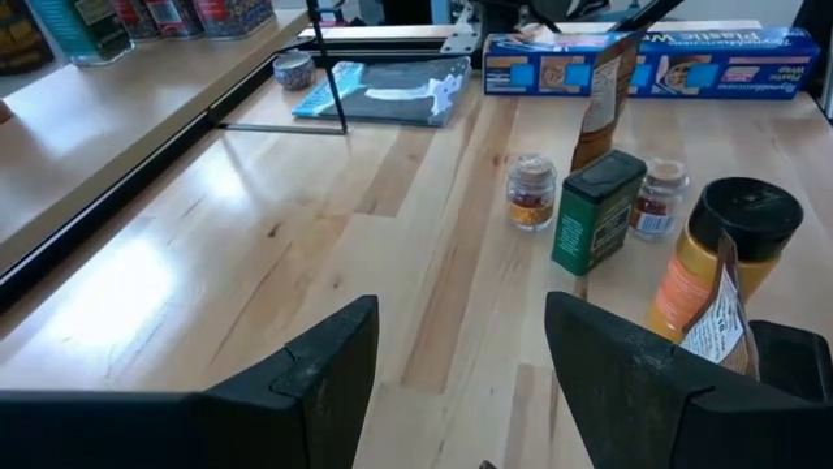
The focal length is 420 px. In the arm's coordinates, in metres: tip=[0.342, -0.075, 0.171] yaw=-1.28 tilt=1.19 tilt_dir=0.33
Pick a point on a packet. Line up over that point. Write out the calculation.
Packet: pixel (719, 339)
Going straight down, the gripper lands: below the picture
Offset right in the picture ~ 0.120 m
Offset up in the picture ~ 0.044 m
Picture right, in the arm's axes = (cos(yaw), sin(yaw)) = (cos(-1.28), sin(-1.28)) = (0.287, -0.958)
Picture up, in the arm's axes = (-sin(yaw), cos(yaw)) = (0.958, 0.287)
Move = offset right * picture right + offset up * picture up = 0.120 * (0.287, -0.958) + 0.044 * (0.958, 0.287) = (0.077, -0.102) m
New position = tip + move = (0.342, -0.075) + (0.077, -0.102) = (0.419, -0.177) m
Length of the move = sqrt(0.077**2 + (-0.102)**2) = 0.128 m
Lined up already (within 0.02 m)? 0.128 >= 0.02, so no
